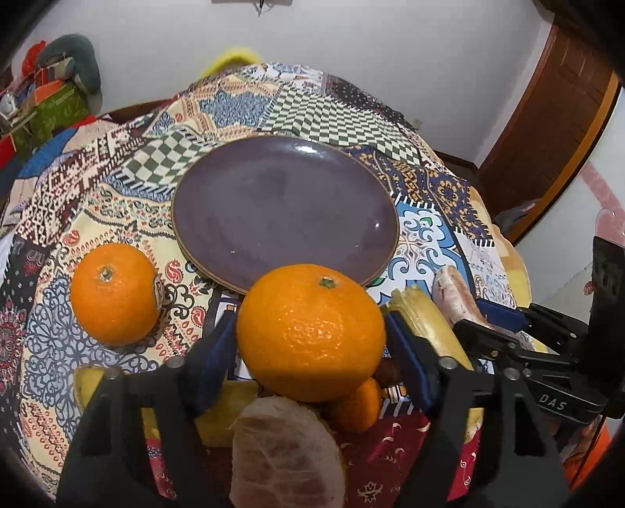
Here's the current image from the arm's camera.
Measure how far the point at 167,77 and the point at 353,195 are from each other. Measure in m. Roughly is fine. 1.43
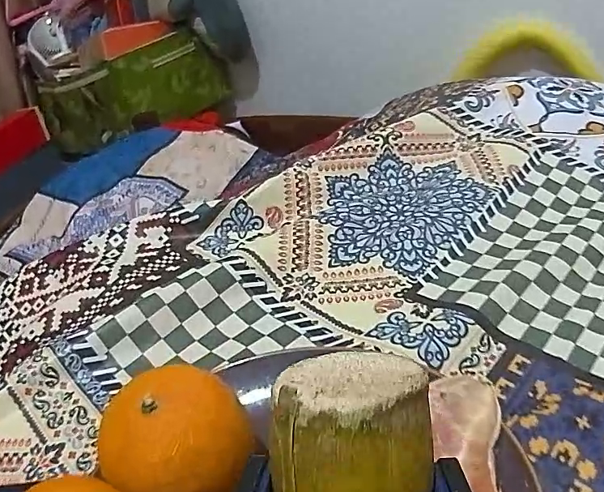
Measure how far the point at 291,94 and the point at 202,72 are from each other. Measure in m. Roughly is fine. 0.31
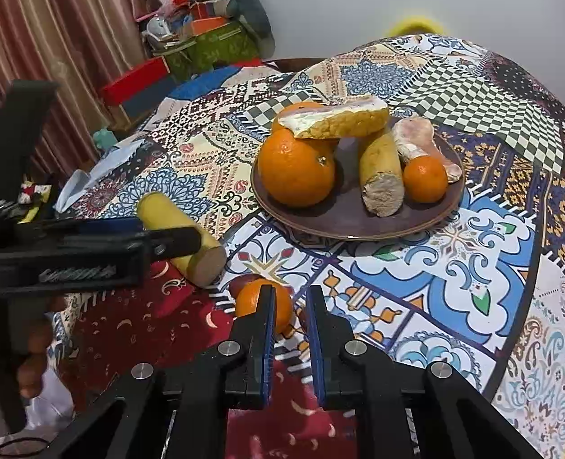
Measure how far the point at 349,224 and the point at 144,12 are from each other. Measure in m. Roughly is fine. 2.16
